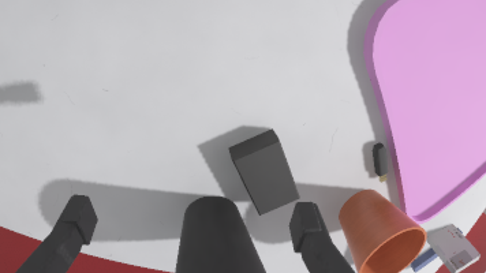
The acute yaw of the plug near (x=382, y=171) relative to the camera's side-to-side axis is 68 deg.
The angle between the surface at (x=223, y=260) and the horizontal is 83 deg.
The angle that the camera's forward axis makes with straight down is 28 deg.
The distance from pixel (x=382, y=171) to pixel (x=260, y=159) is 147 mm.
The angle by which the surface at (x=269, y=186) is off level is 0 deg.
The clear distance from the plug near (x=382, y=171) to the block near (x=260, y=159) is 91 mm.
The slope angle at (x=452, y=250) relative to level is 90 deg.
